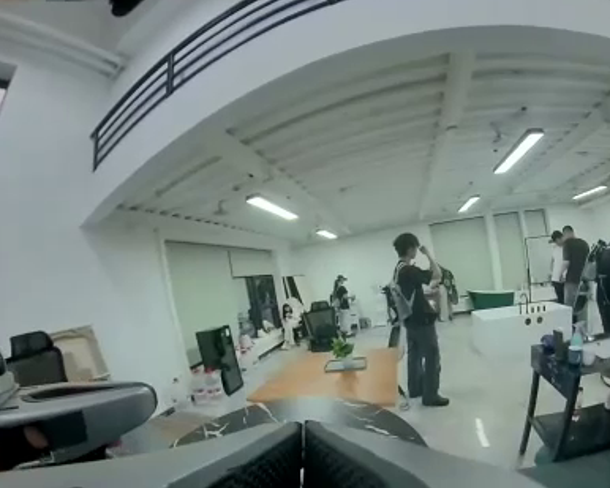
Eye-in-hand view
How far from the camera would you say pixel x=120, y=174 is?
182.5 centimeters

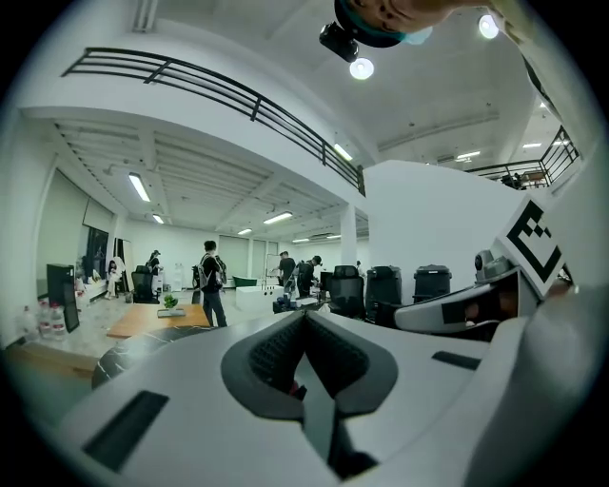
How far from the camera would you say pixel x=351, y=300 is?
173.9 centimeters

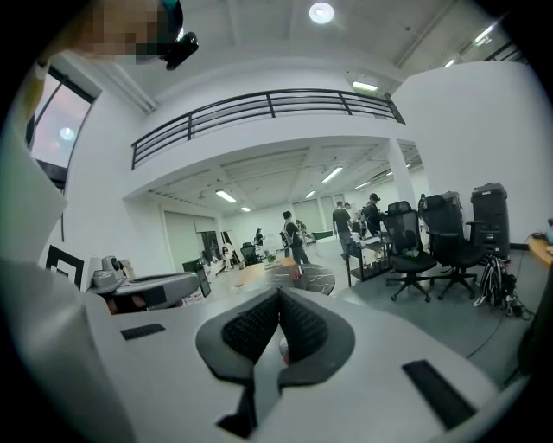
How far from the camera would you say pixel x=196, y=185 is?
270.5 centimeters

